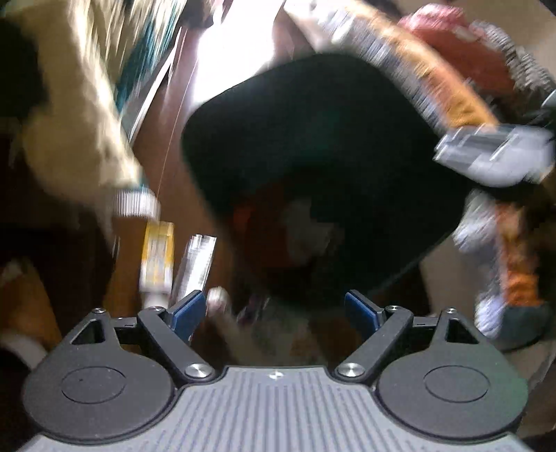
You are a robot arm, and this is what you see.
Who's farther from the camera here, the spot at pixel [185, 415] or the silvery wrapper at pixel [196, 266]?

the silvery wrapper at pixel [196, 266]

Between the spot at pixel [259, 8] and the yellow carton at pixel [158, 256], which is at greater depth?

the spot at pixel [259, 8]

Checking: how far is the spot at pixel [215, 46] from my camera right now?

85.4 cm

